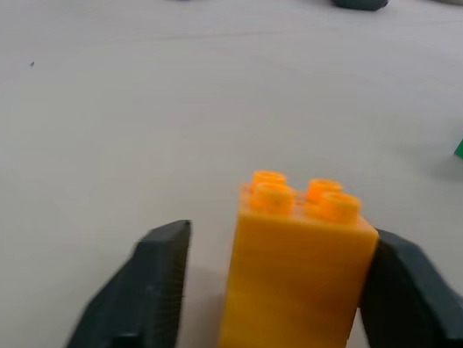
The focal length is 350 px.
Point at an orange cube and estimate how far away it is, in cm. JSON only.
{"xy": [303, 248], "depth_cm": 8.1}
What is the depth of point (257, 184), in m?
0.090
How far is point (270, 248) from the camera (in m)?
0.082
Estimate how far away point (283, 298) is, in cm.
8.4
